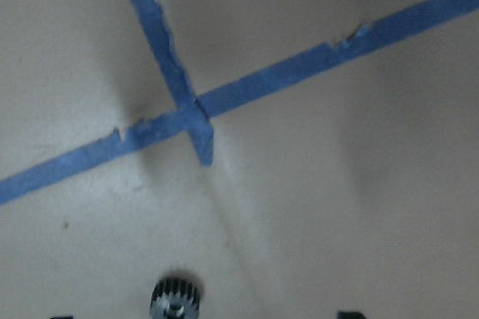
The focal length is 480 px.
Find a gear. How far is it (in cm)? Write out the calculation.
Pixel: (175, 299)
Edges: (151, 303), (198, 306)
Apparent size = sqrt((198 - 151)^2 + (306 - 303)^2) = 47 px
Real size: about 2.0 cm
Distance = focal length * real size / apparent size = 480 * 2.0 / 47 = 20.4 cm
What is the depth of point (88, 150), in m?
0.194
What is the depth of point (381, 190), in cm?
19.2
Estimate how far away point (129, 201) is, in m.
0.201
